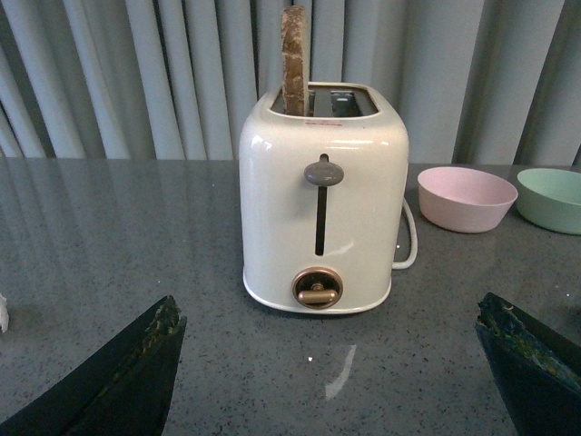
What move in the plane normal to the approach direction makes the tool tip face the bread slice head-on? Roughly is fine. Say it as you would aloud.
Four millimetres left and fifty-five millimetres up

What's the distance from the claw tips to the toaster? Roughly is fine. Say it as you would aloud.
One hundred twenty-two millimetres

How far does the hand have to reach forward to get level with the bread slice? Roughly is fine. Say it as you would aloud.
Two hundred thirty-eight millimetres

